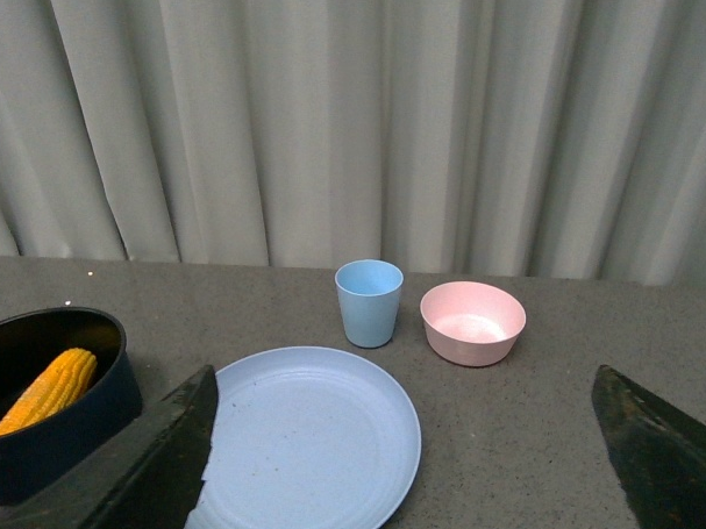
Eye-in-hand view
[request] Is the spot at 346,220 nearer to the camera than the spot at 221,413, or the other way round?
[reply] spot at 221,413
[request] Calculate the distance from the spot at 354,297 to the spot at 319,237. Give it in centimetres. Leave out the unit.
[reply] 21.1
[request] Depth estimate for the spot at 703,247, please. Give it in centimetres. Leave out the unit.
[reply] 64.3
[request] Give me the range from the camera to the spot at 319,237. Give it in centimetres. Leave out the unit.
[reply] 68.9
